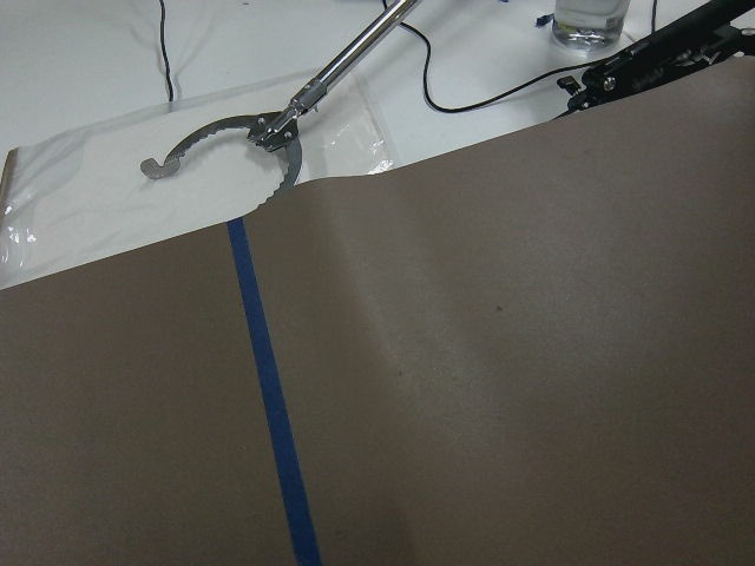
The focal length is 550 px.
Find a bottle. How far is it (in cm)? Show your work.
Location: (585, 24)
Opposite edges: (552, 25), (622, 25)
Span in pixels = 622 - 552 = 70 px
True span ≈ 6.7 cm
Distance = focal length × true span / span in pixels = 550 × 6.7 / 70 = 52.6 cm
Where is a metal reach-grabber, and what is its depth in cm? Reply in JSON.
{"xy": [274, 130], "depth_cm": 50.8}
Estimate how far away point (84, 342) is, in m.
0.30
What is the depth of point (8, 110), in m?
0.61
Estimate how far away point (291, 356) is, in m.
0.28
